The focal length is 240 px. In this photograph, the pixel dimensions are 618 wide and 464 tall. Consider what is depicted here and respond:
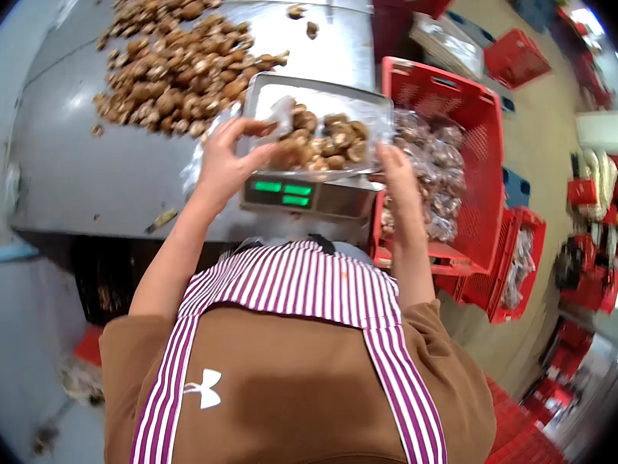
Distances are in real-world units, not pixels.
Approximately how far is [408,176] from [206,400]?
383 mm

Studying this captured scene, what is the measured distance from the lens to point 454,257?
0.609 m

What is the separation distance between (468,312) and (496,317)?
1130 millimetres

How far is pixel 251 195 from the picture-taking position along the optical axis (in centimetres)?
56.5

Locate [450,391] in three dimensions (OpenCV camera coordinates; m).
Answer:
(0.128, 0.142, 0.148)

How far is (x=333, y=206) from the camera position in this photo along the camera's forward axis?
1.914 feet

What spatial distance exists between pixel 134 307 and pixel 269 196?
0.391 m

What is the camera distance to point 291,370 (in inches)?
7.22

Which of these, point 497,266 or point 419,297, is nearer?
point 419,297

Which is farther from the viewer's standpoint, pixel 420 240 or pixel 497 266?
pixel 497 266

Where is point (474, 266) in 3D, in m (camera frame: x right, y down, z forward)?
(0.499, 0.105, 0.584)

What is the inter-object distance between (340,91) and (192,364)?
0.565 meters

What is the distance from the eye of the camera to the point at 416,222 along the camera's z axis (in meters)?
0.350

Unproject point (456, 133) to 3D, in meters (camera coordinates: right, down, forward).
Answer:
(0.577, -0.379, 0.731)

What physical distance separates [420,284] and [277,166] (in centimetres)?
32.8

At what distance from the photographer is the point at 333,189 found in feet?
1.749

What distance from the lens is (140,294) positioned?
0.283 meters

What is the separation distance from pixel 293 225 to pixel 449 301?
5.854 feet

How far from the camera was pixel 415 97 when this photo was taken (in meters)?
0.692

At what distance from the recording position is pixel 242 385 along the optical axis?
0.166 meters
